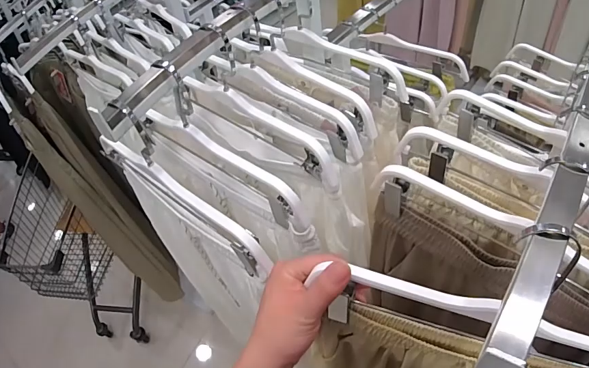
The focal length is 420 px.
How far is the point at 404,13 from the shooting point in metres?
1.932

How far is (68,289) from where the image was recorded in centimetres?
133.0

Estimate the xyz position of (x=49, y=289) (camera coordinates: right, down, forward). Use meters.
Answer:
(-0.939, 0.310, 1.338)

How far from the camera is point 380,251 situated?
53.6 cm

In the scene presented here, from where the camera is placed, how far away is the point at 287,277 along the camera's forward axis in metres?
0.377

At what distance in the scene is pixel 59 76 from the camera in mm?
971

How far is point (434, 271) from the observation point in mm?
492

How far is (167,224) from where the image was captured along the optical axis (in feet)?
2.025

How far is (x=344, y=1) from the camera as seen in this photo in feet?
7.457

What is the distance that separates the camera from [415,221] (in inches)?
18.10

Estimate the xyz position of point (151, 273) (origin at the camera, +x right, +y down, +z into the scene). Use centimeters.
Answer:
(-48.8, 26.8, 132.5)
